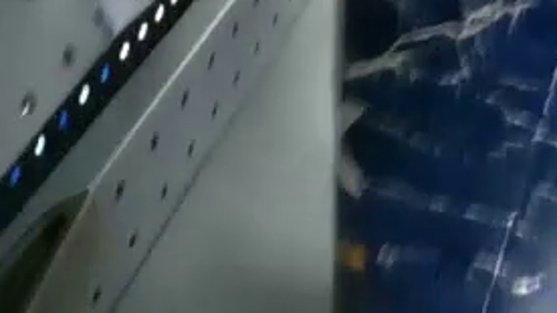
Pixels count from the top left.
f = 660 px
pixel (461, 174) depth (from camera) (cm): 10
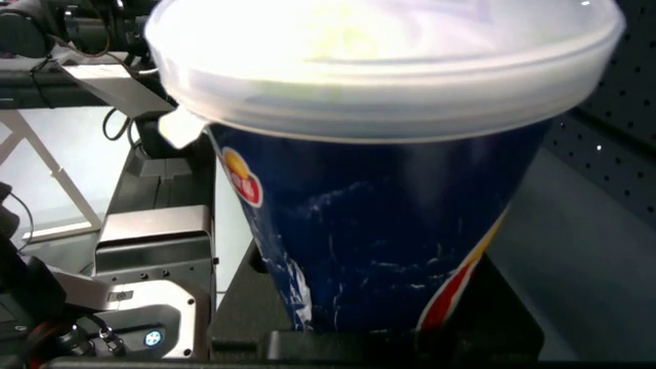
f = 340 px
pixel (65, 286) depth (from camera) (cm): 36
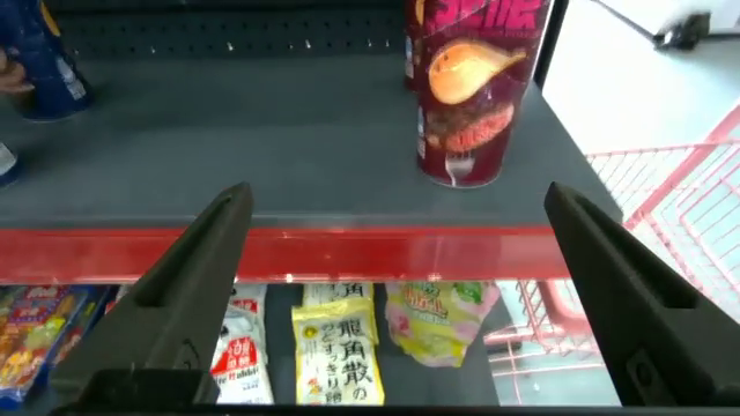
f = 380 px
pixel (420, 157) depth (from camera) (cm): 29
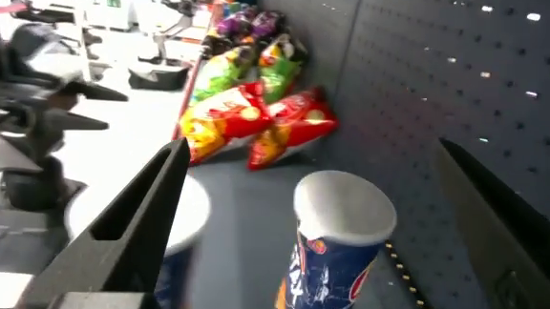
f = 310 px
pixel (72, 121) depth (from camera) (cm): 44
